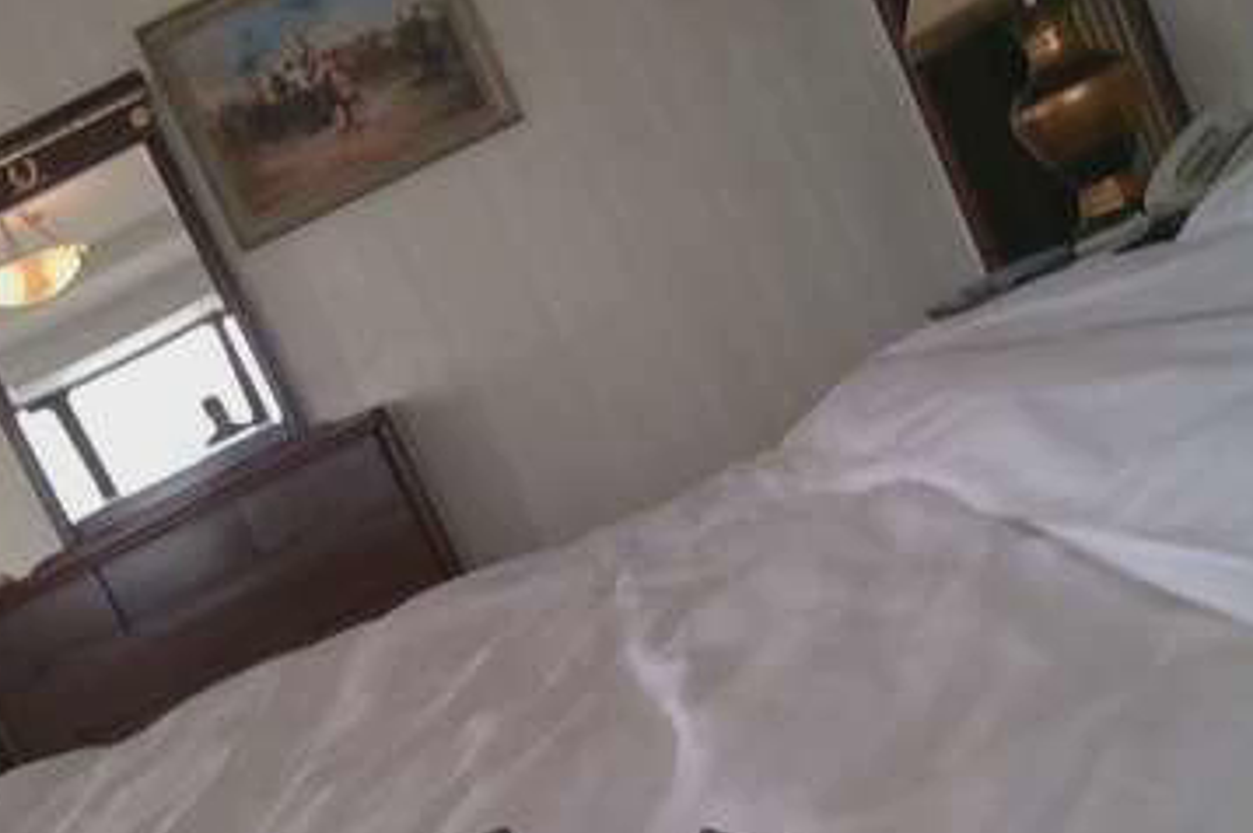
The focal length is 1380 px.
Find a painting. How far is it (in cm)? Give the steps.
Position in the image: (323, 78)
Edge pixels: (185, 141), (470, 6)
Span in pixels = sqrt((470 - 185)^2 + (141 - 6)^2) = 315 px
True span ≈ 78.8 cm
Distance = focal length * true span / span in pixels = 1380 * 78.8 / 315 = 345.2 cm
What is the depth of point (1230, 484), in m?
0.594
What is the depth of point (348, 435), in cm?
307.3
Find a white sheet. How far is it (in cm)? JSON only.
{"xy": [1202, 607], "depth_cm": 58.0}
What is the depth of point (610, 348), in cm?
354.4
